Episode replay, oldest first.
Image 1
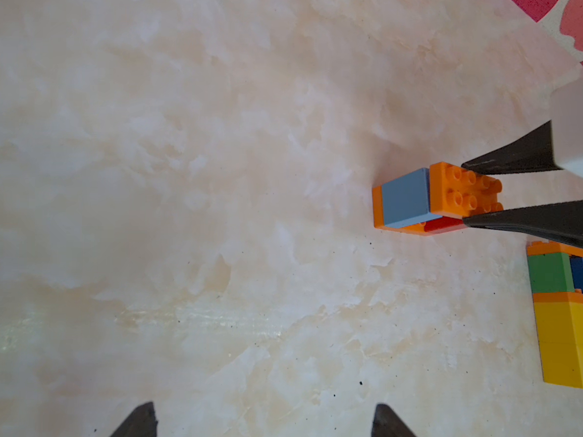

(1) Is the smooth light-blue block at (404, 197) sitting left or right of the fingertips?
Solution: Right.
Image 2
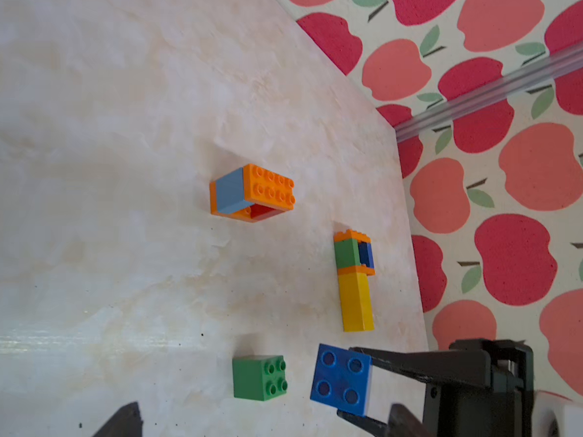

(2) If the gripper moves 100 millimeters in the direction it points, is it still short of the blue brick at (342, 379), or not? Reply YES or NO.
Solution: NO
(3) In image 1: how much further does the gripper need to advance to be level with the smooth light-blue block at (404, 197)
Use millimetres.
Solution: About 161 millimeters, forward only.
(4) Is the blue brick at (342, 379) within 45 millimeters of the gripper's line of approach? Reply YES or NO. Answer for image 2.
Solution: NO
